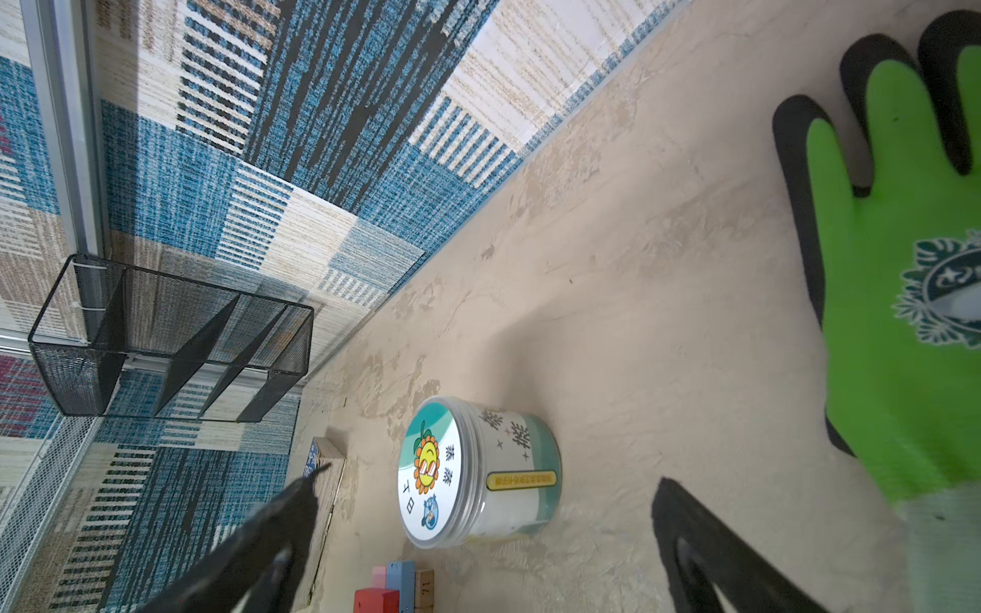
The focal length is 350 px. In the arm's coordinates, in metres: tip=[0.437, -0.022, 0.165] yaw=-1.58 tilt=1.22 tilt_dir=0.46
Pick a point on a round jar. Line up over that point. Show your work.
Round jar: pixel (478, 458)
Spot straight below the gripper: (704, 505)
Offset right in the picture ≈ -0.086 m
Offset up in the picture ≈ 0.024 m
Picture right, in the arm's axes = (cos(yaw), sin(yaw)) = (cos(-1.58), sin(-1.58)) = (-0.009, -1.000)
Picture up, in the arm's axes = (-sin(yaw), cos(yaw)) = (1.000, -0.009)
Move = offset right * picture right + offset up * picture up = -0.086 * (-0.009, -1.000) + 0.024 * (1.000, -0.009) = (0.025, 0.086) m
New position = tip + move = (0.437, -0.022) + (0.025, 0.086) = (0.462, 0.064) m
Distance to move = sqrt(0.025^2 + 0.086^2) = 0.090 m
Lined up before the move (within 0.02 m)? 0.090 >= 0.02, so no
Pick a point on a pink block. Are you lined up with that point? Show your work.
Pink block: pixel (379, 571)
Spot straight below the gripper: (704, 505)
Offset right in the picture ≈ -0.300 m
Offset up in the picture ≈ -0.046 m
Picture right, in the arm's axes = (cos(yaw), sin(yaw)) = (cos(-1.58), sin(-1.58)) = (-0.009, -1.000)
Picture up, in the arm's axes = (-sin(yaw), cos(yaw)) = (1.000, -0.009)
Move = offset right * picture right + offset up * picture up = -0.300 * (-0.009, -1.000) + (-0.046) * (1.000, -0.009) = (-0.043, 0.300) m
New position = tip + move = (0.437, -0.022) + (-0.043, 0.300) = (0.394, 0.278) m
Distance to move = sqrt((-0.043)^2 + 0.300^2) = 0.303 m
Lined up (within 0.02 m)? 0.303 >= 0.02, so no
